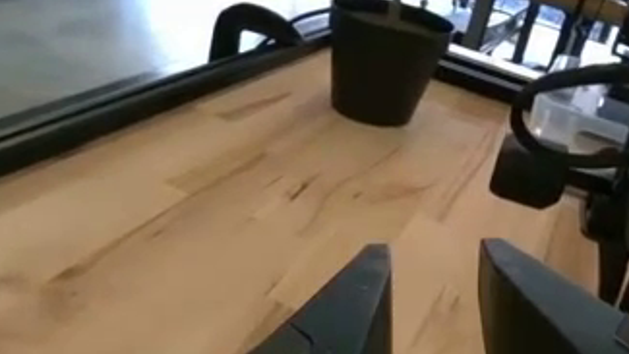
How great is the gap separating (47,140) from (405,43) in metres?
0.295

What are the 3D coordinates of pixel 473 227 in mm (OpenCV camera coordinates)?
(118, 37, 458)

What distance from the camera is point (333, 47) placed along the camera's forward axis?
0.584 m

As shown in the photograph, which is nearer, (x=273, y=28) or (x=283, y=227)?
(x=283, y=227)

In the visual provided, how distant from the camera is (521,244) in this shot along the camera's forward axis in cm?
44.7

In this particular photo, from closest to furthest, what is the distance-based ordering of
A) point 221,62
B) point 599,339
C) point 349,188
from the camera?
point 599,339, point 349,188, point 221,62

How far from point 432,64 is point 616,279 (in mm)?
295

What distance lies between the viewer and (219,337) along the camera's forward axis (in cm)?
32.1

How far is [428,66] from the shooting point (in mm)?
577

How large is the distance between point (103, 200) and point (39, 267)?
2.89 inches

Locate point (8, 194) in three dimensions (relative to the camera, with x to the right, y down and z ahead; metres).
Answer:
(-0.183, 0.010, 0.397)

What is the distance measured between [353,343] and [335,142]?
0.479 meters

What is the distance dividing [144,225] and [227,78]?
250 mm

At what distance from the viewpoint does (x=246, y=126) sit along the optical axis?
1.775 ft

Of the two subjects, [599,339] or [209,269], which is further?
[209,269]

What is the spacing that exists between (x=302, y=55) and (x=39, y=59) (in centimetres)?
217.8

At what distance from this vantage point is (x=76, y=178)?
1.397 feet

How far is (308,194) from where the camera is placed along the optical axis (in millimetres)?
460

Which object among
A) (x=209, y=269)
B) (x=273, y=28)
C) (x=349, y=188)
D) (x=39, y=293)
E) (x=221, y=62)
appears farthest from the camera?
(x=273, y=28)

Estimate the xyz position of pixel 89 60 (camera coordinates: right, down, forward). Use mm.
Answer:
(-916, -481, 2663)

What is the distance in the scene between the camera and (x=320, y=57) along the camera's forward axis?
744 mm

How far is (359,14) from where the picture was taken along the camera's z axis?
23.99 inches

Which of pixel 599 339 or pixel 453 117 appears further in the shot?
pixel 453 117
